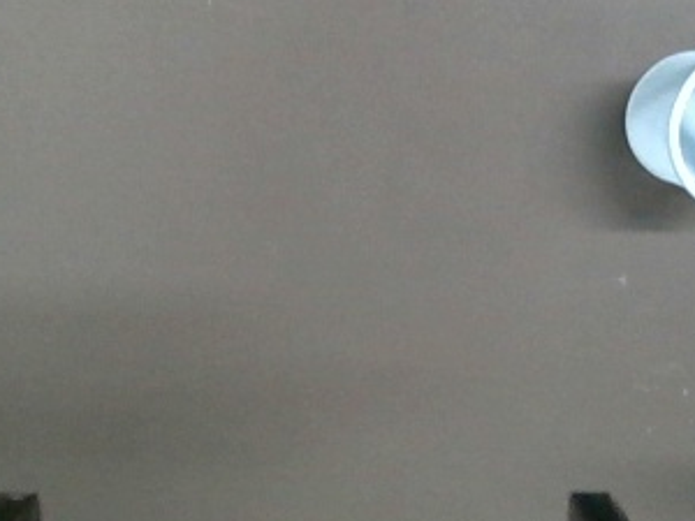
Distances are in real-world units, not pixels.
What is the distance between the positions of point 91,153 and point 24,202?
5.5 centimetres

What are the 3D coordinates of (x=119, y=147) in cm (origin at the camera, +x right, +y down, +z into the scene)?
(-14.4, -7.2, 56.3)

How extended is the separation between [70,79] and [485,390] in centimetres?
33.1

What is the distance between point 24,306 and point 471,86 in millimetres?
322

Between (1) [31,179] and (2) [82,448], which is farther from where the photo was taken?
(2) [82,448]

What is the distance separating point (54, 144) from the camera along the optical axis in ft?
1.851

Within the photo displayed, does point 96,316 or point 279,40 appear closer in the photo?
point 279,40

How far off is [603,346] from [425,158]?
6.63 inches

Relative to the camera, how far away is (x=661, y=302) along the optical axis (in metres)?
0.574

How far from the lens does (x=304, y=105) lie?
55.3cm

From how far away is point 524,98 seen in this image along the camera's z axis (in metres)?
0.547

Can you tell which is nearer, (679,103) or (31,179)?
(679,103)

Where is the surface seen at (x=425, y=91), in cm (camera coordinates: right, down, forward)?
(4.8, -10.5, 54.8)

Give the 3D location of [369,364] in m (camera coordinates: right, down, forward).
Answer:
(0.014, 0.067, 0.591)

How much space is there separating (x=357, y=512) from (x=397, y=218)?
20.4cm

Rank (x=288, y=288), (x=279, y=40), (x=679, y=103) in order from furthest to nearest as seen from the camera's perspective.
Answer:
(x=288, y=288), (x=279, y=40), (x=679, y=103)

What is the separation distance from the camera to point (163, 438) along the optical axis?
23.95 inches

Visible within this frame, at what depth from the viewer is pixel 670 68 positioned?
0.507 m

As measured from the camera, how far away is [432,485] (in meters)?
0.609

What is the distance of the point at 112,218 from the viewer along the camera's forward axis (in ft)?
1.883

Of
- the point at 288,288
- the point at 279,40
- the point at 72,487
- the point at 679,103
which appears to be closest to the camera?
the point at 679,103

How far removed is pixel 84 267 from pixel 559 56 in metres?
0.329

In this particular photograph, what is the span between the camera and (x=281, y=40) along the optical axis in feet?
1.785
